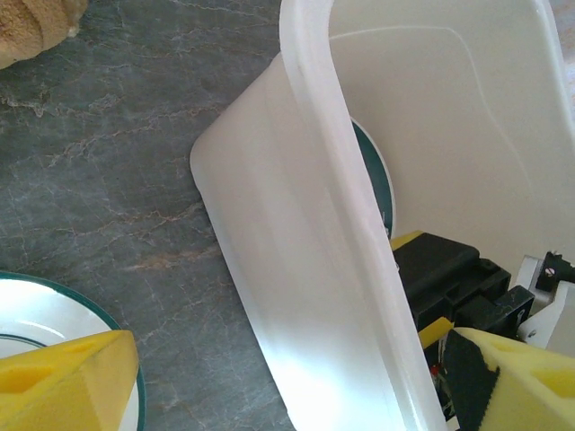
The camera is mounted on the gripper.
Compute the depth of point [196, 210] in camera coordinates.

Approx. 27.3 centimeters.

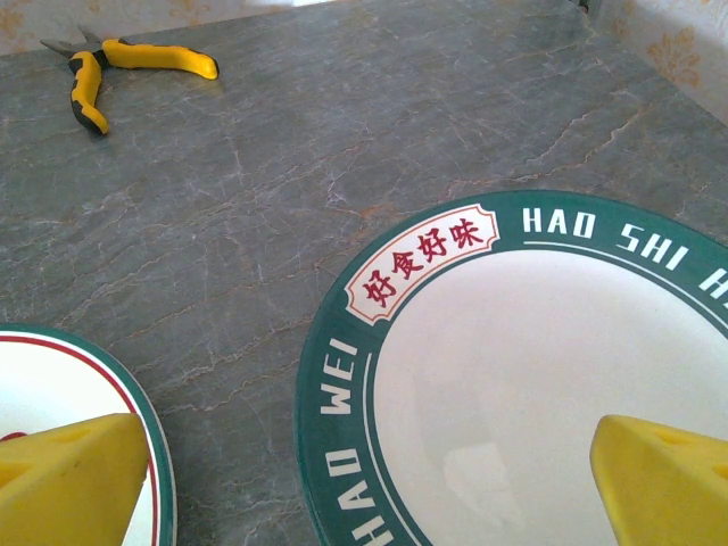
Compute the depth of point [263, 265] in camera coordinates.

Approx. 20.5 centimeters.

